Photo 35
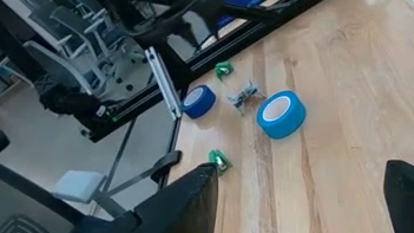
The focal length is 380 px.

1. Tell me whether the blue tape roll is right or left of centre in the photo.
right
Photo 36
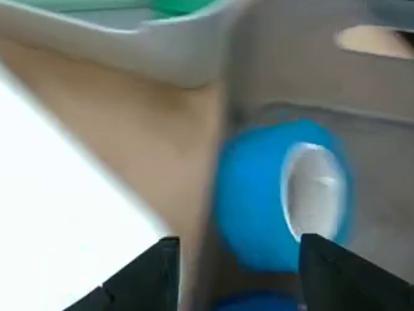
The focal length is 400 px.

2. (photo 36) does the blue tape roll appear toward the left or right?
right
